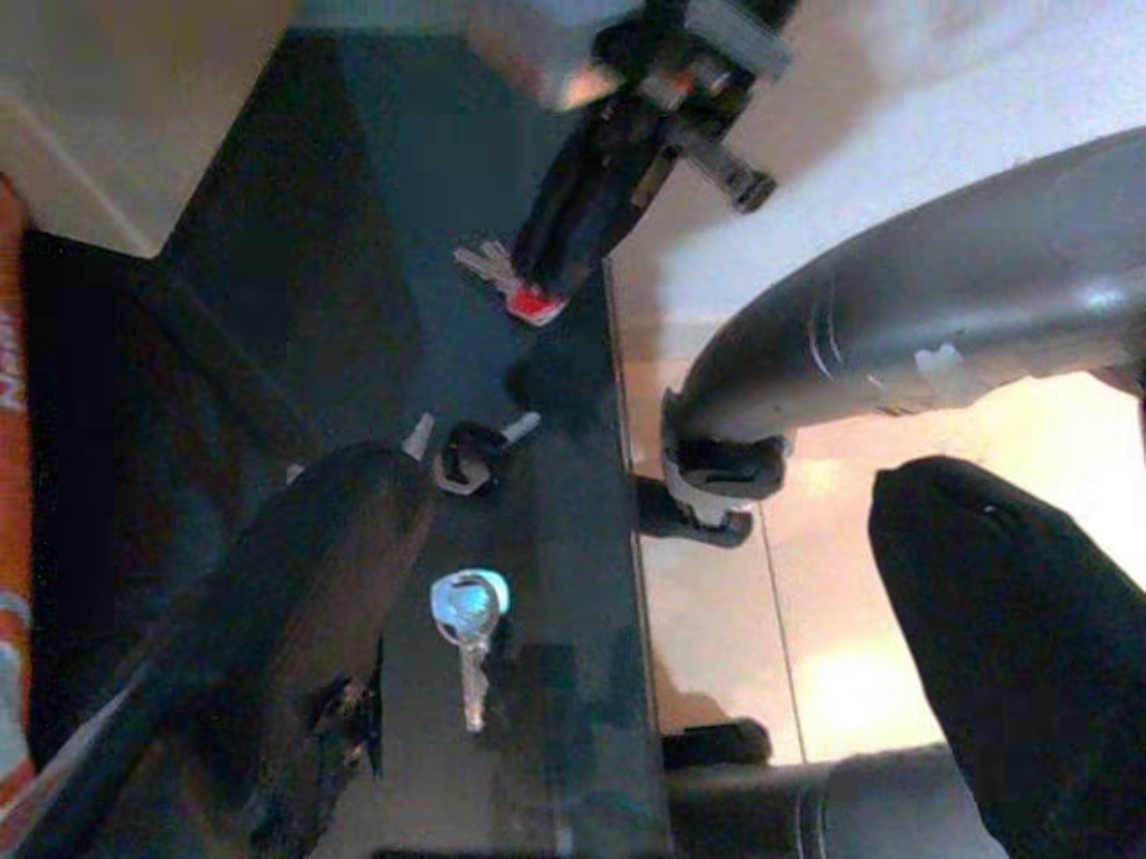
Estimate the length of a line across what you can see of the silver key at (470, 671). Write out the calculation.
Real size ≈ 5.6 cm
Opposite edges: (470, 569), (470, 731)
Size in pixels = 731 - 569 = 162 px
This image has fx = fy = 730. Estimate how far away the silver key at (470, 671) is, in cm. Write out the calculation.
Depth = focal length × real size / size in pixels = 730 × 5.6 / 162 = 25.2 cm
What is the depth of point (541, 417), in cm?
29.3
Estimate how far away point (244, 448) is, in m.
0.278
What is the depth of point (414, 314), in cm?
30.2
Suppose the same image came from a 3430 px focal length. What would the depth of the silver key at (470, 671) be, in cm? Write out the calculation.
Depth = focal length × real size / size in pixels = 3430 × 5.6 / 162 = 118.6 cm
